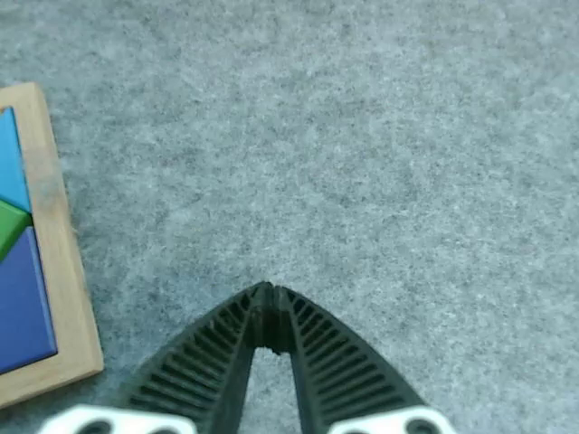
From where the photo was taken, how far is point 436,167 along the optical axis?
175 millimetres

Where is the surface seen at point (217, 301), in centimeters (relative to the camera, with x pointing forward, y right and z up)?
(15.1, -3.1, -3.1)

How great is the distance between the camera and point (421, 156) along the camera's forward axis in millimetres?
176

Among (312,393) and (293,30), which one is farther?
(293,30)

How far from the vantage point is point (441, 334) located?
152mm

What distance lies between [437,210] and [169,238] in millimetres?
108

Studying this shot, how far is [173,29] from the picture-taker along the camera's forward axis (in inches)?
7.48

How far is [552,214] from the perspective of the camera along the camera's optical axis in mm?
170

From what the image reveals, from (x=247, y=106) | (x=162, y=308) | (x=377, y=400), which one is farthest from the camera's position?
(x=247, y=106)

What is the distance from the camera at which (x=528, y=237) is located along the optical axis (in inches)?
6.55

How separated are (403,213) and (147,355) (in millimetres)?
110

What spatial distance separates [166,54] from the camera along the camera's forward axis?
18.5cm

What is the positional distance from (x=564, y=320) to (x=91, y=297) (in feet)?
0.58

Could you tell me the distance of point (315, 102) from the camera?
0.18 m

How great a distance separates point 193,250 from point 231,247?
1.4cm

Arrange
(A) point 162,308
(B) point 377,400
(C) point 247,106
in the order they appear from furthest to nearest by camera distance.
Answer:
(C) point 247,106, (A) point 162,308, (B) point 377,400

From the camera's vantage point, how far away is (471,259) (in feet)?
0.53

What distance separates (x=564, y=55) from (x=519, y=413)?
16.5 cm

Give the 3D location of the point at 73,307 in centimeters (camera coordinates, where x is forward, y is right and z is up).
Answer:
(14.0, -7.7, -3.1)

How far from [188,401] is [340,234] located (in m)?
0.10

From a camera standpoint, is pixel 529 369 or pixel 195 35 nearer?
pixel 529 369

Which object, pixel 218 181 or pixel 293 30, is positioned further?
pixel 293 30

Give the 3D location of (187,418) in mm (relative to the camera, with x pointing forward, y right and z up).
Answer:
(77, -21, -38)
